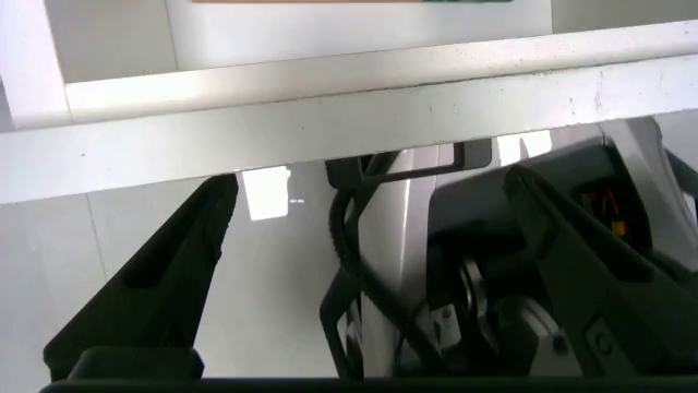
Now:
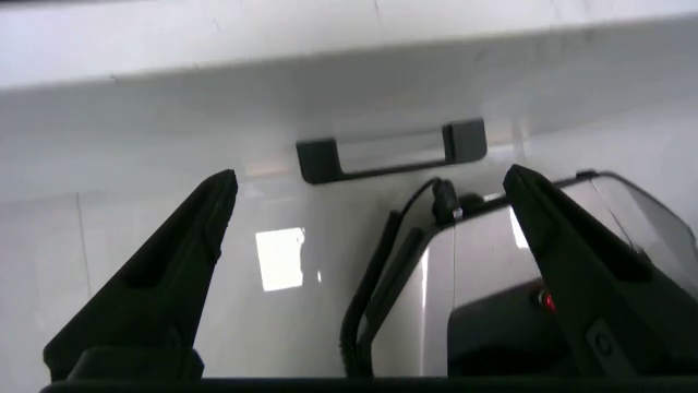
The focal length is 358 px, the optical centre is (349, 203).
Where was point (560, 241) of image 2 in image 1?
on the gripper
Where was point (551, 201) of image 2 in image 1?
on the gripper
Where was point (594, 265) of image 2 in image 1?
on the gripper
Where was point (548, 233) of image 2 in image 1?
on the gripper
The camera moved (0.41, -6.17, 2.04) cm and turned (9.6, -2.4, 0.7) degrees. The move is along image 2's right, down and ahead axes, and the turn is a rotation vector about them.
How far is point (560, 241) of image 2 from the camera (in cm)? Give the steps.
In image 1: it moves with the camera, so can't triangulate
Estimated depth ~ 9.4 cm
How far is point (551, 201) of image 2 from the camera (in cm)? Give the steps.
In image 1: it moves with the camera, so can't triangulate
Estimated depth ~ 10.1 cm
